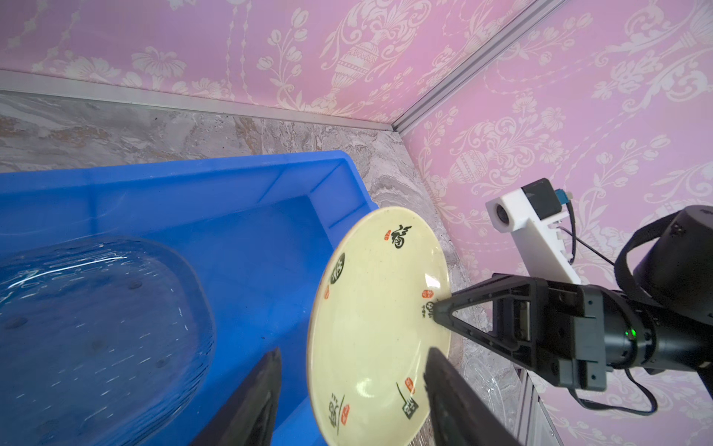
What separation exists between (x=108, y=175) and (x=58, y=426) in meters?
0.154

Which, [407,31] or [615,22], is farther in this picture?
[615,22]

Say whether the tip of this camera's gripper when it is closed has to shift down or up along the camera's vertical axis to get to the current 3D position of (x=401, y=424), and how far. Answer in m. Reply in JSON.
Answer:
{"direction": "down", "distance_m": 0.081}

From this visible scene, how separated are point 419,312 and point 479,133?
1.923 feet

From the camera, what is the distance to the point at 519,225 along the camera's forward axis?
219mm

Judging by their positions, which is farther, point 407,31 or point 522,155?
point 522,155

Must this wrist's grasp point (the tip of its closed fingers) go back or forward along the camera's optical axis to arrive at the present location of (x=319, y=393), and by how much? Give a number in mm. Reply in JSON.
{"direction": "forward", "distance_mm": 30}

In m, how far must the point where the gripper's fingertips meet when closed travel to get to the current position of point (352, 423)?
0.080

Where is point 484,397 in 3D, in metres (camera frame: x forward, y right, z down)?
(0.502, 0.263, 0.336)

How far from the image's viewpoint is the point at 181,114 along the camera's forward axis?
31.0cm

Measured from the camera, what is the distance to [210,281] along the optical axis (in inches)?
10.02

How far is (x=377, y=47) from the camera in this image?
0.430m

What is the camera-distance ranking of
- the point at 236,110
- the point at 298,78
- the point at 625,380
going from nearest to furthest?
1. the point at 236,110
2. the point at 298,78
3. the point at 625,380

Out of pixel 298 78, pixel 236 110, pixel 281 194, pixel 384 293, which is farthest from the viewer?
pixel 298 78

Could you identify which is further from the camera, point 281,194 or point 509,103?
point 509,103

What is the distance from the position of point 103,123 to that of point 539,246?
429 millimetres

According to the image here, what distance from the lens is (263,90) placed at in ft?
1.310

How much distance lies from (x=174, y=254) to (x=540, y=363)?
1.061 ft

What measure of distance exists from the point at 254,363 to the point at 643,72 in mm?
780

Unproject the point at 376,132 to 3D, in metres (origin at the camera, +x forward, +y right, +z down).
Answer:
(0.631, 0.058, -0.203)

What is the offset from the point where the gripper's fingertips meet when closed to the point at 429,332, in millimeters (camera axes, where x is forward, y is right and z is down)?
(122, 66, 40)

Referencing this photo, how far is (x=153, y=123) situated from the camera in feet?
0.931

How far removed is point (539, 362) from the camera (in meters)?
0.189

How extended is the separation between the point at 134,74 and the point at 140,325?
0.263 metres

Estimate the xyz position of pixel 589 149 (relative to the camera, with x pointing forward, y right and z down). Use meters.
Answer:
(0.529, 0.499, -0.138)

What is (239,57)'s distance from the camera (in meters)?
0.327

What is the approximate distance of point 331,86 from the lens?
465 millimetres
